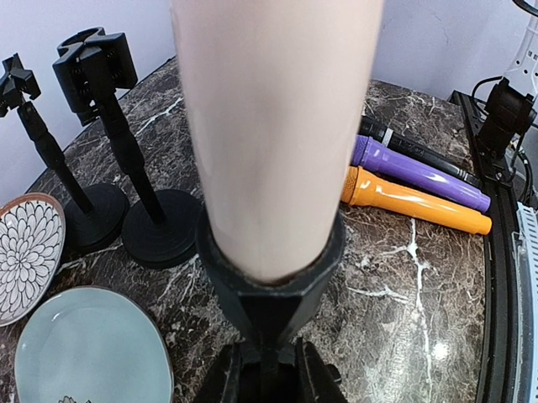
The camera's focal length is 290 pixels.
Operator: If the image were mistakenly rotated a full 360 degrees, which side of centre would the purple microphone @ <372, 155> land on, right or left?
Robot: Right
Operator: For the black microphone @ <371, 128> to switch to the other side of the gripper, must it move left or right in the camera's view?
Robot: Left
